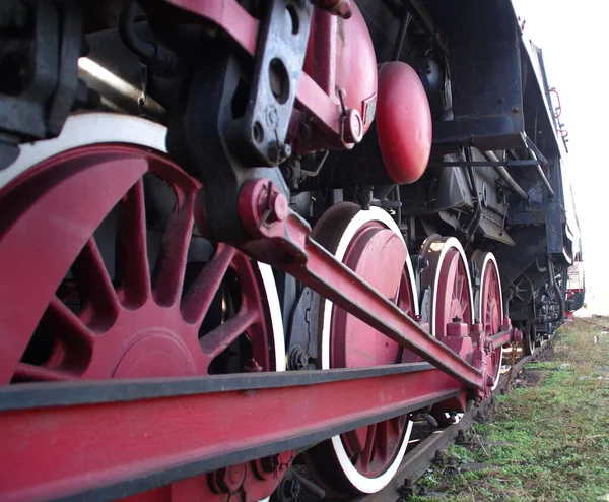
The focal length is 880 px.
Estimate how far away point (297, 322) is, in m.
4.255
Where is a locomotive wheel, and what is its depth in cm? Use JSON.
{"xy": [363, 346], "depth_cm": 466.4}
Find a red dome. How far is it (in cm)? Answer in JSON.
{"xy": [403, 122], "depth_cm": 429.7}
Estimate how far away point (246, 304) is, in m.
4.016
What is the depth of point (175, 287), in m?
3.507
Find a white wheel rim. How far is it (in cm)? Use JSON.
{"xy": [326, 327], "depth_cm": 437.3}
